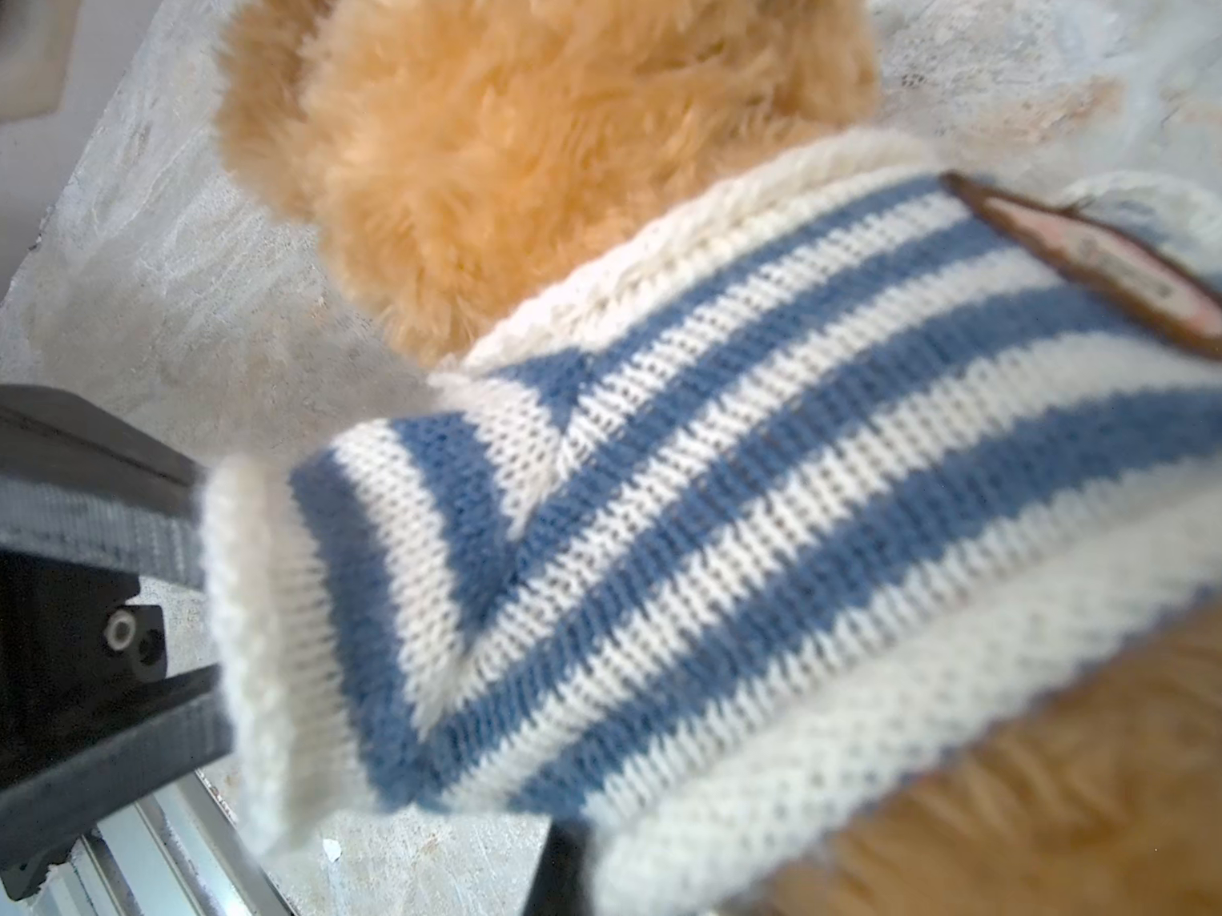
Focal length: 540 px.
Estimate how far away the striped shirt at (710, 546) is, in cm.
5.5
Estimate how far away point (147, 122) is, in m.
0.362
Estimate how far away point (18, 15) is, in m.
0.086
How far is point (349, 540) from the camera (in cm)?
6.1
